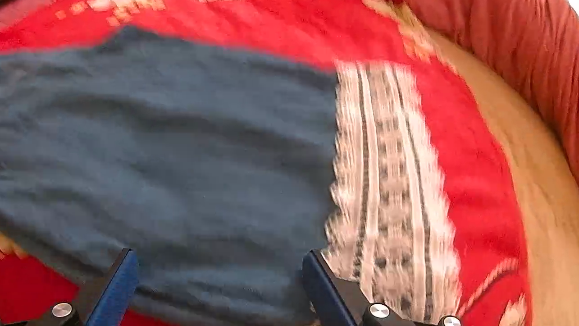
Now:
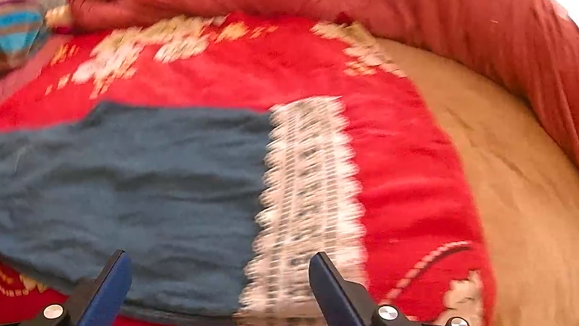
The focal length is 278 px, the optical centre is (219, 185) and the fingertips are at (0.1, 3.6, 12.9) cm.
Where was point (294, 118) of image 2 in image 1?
[364, 81]
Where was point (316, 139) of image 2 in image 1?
[392, 111]
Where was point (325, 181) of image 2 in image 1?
[408, 163]
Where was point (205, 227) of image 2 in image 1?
[257, 198]
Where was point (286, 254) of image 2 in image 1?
[371, 250]
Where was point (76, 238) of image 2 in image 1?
[75, 190]
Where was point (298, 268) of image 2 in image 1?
[387, 269]
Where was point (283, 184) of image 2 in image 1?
[360, 157]
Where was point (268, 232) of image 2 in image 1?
[345, 217]
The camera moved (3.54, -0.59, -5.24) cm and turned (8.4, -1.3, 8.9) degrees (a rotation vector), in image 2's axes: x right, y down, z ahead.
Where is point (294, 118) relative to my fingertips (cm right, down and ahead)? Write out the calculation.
In image 1: (364, 81)
Lens distortion: too large to triangulate
Depth ~ 24.3 cm
Right of the camera ~ 6.9 cm
Down from the camera ~ -6.1 cm
From the fingertips = (right, down, depth) - fingertips = (6.9, -6.1, 24.3) - (0.1, 3.6, 12.9) = (6.8, -9.7, 11.4) cm
Would closing now pinch that exact spot? no
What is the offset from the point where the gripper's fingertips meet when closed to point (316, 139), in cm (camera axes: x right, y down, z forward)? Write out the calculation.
In image 1: (392, 111)
Lens distortion: too large to triangulate
Depth ~ 21.4 cm
Right of the camera ~ 7.9 cm
Down from the camera ~ -3.8 cm
From the fingertips = (right, down, depth) - fingertips = (7.9, -3.8, 21.4) - (0.1, 3.6, 12.9) = (7.8, -7.4, 8.5) cm
Would closing now pinch that exact spot? no
